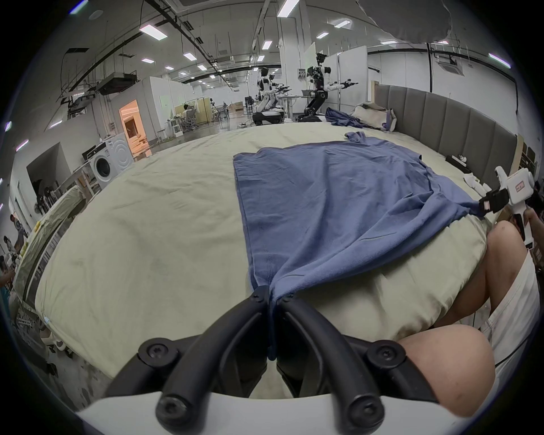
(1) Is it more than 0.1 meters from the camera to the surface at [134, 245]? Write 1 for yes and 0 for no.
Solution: 1
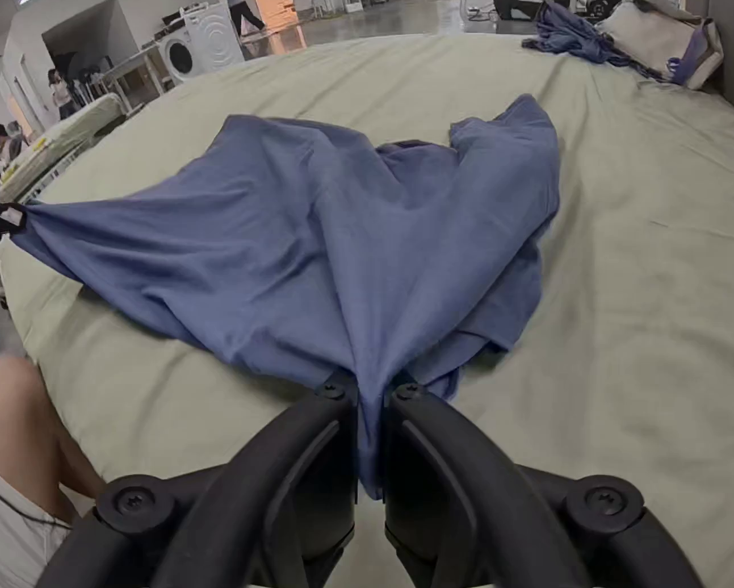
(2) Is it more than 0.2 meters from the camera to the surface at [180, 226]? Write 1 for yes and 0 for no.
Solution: 1
